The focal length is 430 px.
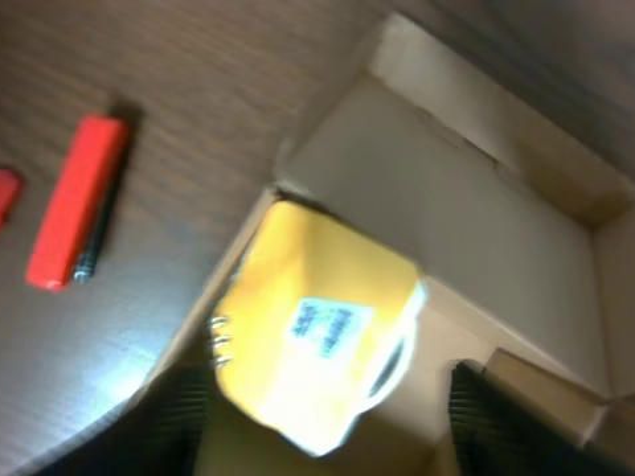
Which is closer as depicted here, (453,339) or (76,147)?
(76,147)

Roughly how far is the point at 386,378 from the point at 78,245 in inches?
7.27

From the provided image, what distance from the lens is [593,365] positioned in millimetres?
209

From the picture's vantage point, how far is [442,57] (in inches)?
10.52

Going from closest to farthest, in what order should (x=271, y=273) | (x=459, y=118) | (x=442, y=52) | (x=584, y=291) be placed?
(x=271, y=273)
(x=584, y=291)
(x=442, y=52)
(x=459, y=118)

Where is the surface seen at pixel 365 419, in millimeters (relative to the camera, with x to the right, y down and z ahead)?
(33, 124, 292)

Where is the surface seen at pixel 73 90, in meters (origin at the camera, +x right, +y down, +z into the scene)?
(-0.155, -0.094, 0.274)

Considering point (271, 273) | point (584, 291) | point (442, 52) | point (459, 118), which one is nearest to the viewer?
point (271, 273)

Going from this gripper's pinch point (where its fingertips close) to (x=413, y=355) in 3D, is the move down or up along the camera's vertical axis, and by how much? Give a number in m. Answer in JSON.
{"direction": "down", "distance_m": 0.046}

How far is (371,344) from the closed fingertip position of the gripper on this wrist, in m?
0.073

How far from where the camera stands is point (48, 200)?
273 millimetres

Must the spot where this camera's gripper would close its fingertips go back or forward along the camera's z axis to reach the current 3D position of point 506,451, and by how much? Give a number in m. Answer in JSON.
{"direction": "back", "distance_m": 0.030}

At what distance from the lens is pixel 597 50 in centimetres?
30.5

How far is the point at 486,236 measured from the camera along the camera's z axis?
231 millimetres

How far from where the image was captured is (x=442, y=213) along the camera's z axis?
22.5 centimetres

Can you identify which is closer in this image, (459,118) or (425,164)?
(425,164)

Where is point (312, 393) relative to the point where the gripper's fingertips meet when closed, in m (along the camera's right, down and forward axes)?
(-0.003, 0.026, 0.072)

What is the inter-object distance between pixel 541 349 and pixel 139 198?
0.811 feet

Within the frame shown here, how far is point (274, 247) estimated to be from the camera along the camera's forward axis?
0.588ft

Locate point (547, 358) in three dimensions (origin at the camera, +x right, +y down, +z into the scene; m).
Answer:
(0.111, 0.058, 0.204)

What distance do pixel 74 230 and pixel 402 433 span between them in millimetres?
244

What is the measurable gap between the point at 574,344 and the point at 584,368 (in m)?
0.012

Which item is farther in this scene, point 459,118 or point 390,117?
point 459,118

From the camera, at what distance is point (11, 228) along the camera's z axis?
0.891ft

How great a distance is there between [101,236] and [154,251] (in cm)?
3.4

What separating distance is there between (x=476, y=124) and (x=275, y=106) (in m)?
0.135

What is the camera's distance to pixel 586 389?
20.5cm
